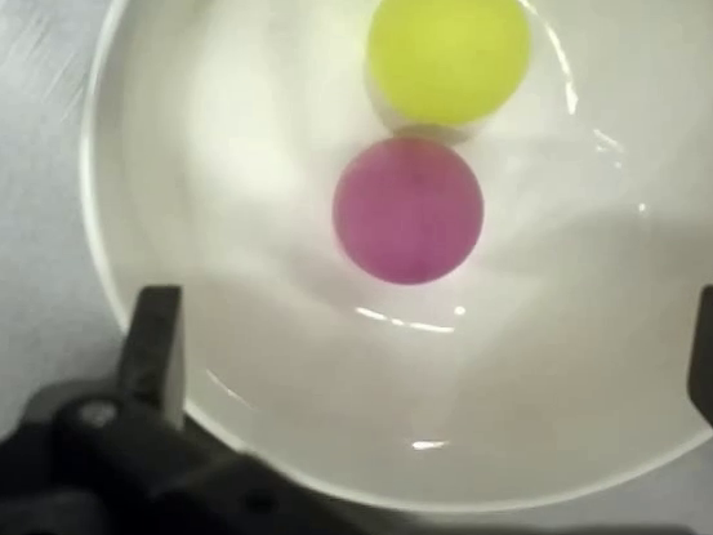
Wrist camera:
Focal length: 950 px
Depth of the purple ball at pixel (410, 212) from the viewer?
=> Approximately 24.9 cm
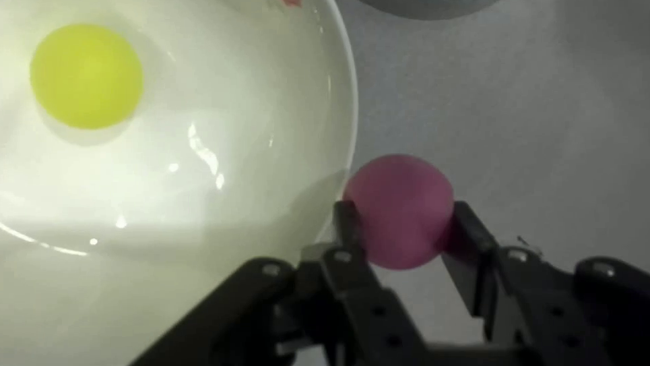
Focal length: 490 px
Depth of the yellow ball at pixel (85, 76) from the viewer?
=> Approximately 17.2 cm
